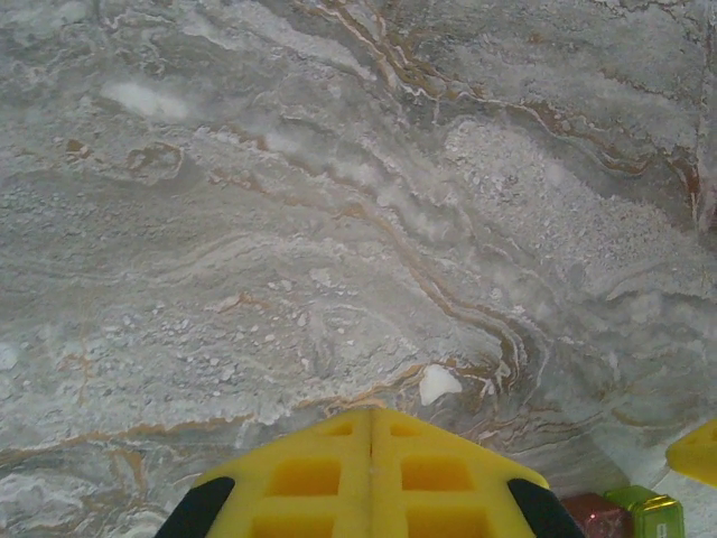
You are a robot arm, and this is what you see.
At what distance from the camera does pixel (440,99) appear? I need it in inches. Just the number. 8.6
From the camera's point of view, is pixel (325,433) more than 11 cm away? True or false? false
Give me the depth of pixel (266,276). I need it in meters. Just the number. 0.192
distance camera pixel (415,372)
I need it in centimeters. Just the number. 20.8
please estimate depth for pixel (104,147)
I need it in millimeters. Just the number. 177
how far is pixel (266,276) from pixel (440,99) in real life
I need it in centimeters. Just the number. 12.2
